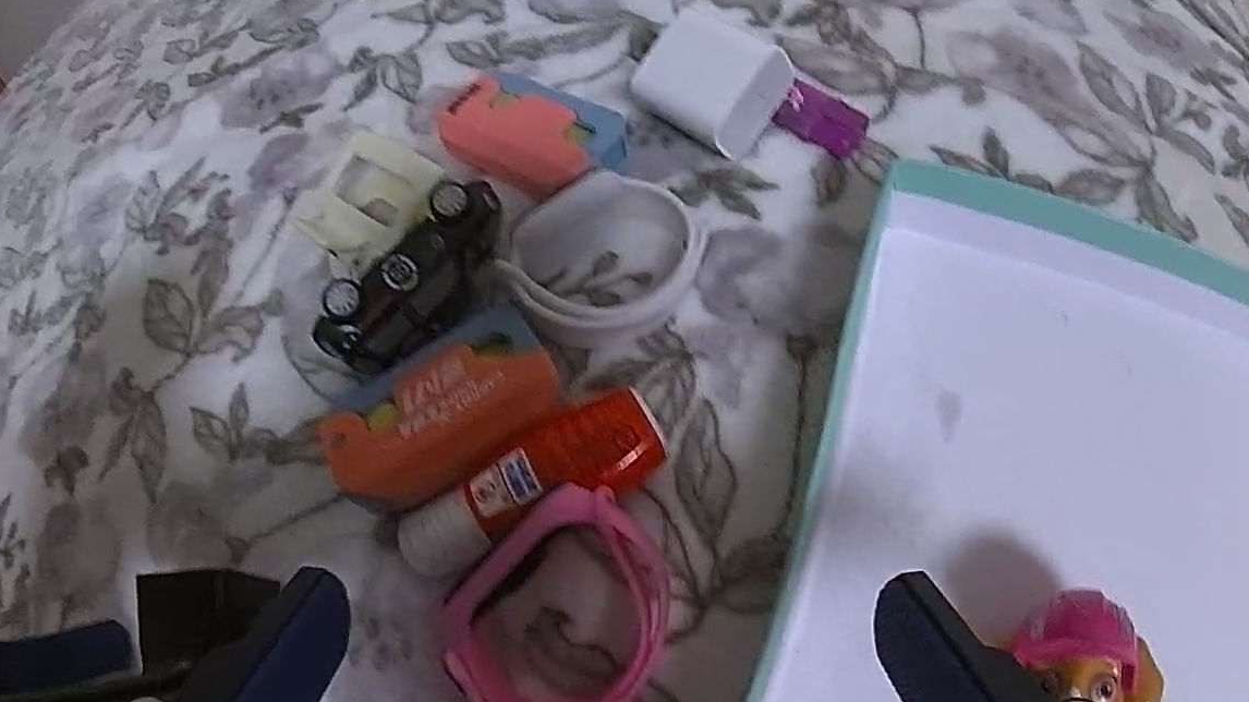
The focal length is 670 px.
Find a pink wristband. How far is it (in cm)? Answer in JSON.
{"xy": [470, 663], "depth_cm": 15.0}
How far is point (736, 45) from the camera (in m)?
0.20
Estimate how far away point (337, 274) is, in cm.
23.2
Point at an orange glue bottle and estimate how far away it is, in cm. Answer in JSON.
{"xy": [608, 442], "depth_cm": 16.9}
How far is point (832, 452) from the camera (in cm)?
17.3
